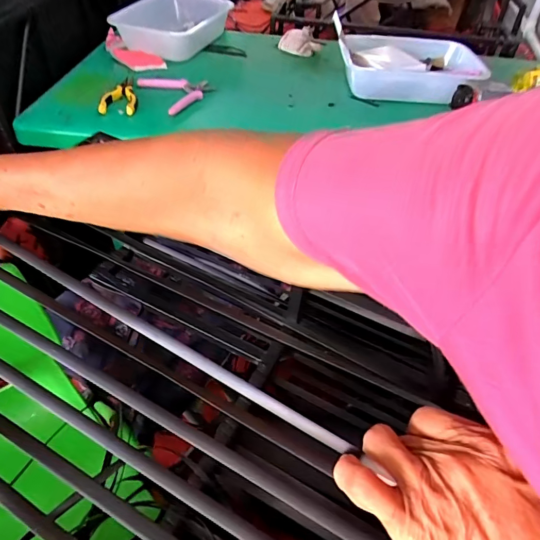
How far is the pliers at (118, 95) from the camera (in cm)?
76.9
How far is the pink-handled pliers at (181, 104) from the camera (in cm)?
78.7
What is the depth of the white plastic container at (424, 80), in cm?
83.3
